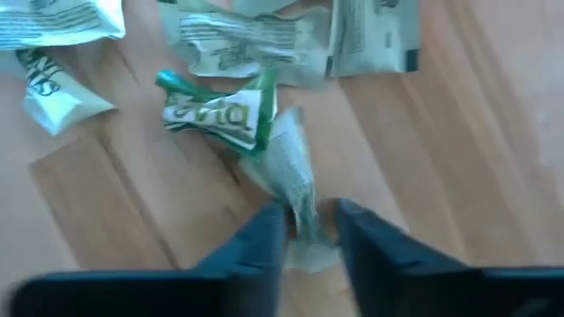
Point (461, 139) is 0 centimeters above the table.
